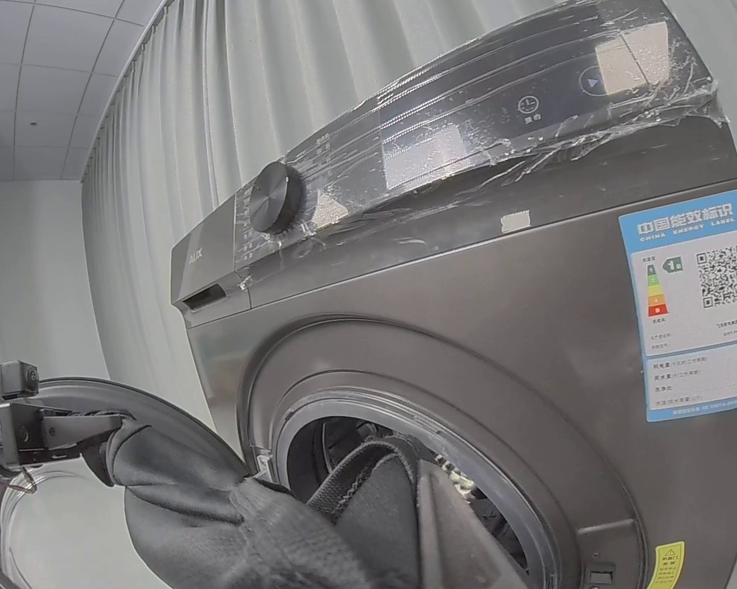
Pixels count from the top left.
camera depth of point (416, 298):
20.5cm
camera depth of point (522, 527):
18.6cm
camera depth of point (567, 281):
14.8cm
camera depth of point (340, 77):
89.0cm
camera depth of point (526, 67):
13.9cm
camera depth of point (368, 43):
76.2cm
